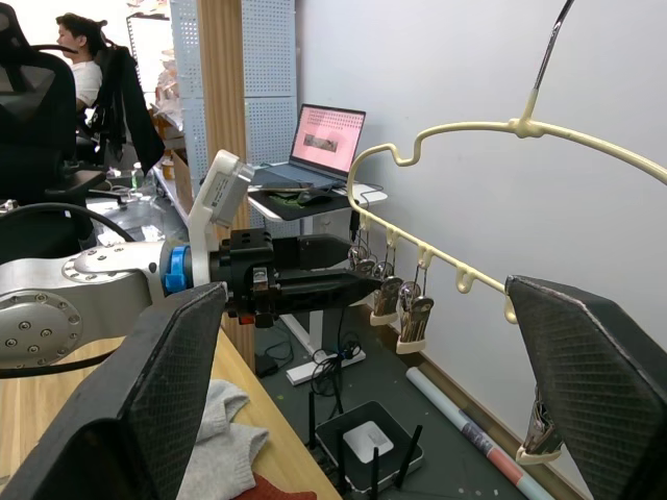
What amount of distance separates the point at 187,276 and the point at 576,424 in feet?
0.76

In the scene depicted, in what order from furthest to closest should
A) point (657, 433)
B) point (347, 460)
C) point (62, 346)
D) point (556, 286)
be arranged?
1. point (347, 460)
2. point (62, 346)
3. point (556, 286)
4. point (657, 433)

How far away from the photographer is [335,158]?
1.38 meters

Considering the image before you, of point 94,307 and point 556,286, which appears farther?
point 94,307

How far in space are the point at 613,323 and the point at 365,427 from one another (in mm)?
1151

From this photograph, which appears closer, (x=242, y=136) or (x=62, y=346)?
(x=62, y=346)

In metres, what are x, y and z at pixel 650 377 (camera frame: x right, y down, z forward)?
(0.048, 0.020, 0.061)

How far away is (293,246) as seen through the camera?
307mm

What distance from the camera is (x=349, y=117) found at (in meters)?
1.35

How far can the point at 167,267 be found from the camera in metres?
0.26

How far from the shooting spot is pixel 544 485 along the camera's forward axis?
3.432ft

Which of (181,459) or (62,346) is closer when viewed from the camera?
(181,459)

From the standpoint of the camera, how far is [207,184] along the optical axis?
0.819 feet

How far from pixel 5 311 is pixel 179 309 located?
206mm

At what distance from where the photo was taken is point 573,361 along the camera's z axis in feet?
0.26

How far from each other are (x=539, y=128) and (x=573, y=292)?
4.99 inches

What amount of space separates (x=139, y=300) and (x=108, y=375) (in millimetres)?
211

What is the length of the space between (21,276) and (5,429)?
29.1cm

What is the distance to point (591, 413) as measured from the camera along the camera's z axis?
7.3 centimetres

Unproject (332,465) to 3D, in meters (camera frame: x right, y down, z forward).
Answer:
(-0.001, 0.553, 1.027)

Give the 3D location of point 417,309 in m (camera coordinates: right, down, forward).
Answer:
(0.053, 0.039, 0.258)

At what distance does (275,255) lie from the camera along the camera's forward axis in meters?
0.30

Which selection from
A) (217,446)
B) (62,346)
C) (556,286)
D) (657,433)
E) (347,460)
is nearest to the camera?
(657,433)
